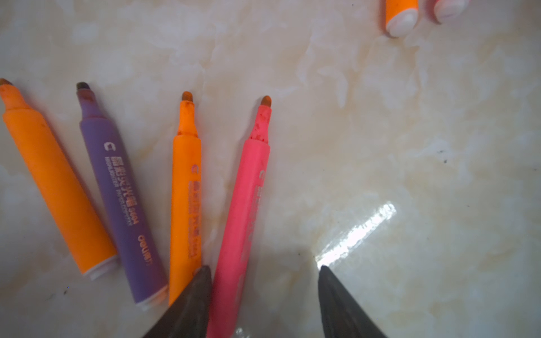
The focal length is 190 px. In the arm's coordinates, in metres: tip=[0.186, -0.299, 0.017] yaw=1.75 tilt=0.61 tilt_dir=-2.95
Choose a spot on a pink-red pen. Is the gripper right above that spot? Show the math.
Pink-red pen: at (246, 210)
Spot straight below the gripper: (262, 269)
Error right in the picture ≈ -0.008 m
Error up in the picture ≈ 0.031 m
Picture right, in the arm's axes = (cos(yaw), sin(yaw)) = (cos(1.75), sin(1.75)) = (-0.178, 0.984)
Picture up, in the arm's axes = (-sin(yaw), cos(yaw)) = (-0.984, -0.178)
Move = error right × picture right + error up × picture up = -0.008 × (-0.178, 0.984) + 0.031 × (-0.984, -0.178) = (-0.029, -0.013) m
New position = tip + move = (0.186, -0.299) + (-0.029, -0.013) = (0.157, -0.312) m
Length of the move = √((-0.029)² + (-0.013)²) = 0.032 m
Lined up (within 0.02 m)? 0.032 ≥ 0.02, so no
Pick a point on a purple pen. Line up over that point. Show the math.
Purple pen: at (122, 205)
Spot straight below the gripper: (262, 269)
Error right in the picture ≈ -0.071 m
Error up in the picture ≈ 0.034 m
Picture right, in the arm's axes = (cos(yaw), sin(yaw)) = (cos(1.75), sin(1.75)) = (-0.178, 0.984)
Picture up, in the arm's axes = (-sin(yaw), cos(yaw)) = (-0.984, -0.178)
Move = error right × picture right + error up × picture up = -0.071 × (-0.178, 0.984) + 0.034 × (-0.984, -0.178) = (-0.021, -0.076) m
New position = tip + move = (0.186, -0.299) + (-0.021, -0.076) = (0.165, -0.375) m
Length of the move = √((-0.021)² + (-0.076)²) = 0.079 m
Lined up before moving (within 0.02 m)? 0.079 ≥ 0.02, so no
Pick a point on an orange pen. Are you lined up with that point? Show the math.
Orange pen: at (55, 187)
Spot straight below the gripper: (262, 269)
Error right in the picture ≈ -0.107 m
Error up in the picture ≈ 0.043 m
Picture right, in the arm's axes = (cos(yaw), sin(yaw)) = (cos(1.75), sin(1.75)) = (-0.178, 0.984)
Picture up, in the arm's axes = (-sin(yaw), cos(yaw)) = (-0.984, -0.178)
Move = error right × picture right + error up × picture up = -0.107 × (-0.178, 0.984) + 0.043 × (-0.984, -0.178) = (-0.023, -0.113) m
New position = tip + move = (0.186, -0.299) + (-0.023, -0.113) = (0.163, -0.412) m
Length of the move = √((-0.023)² + (-0.113)²) = 0.115 m
Lined up (within 0.02 m)? 0.115 ≥ 0.02, so no
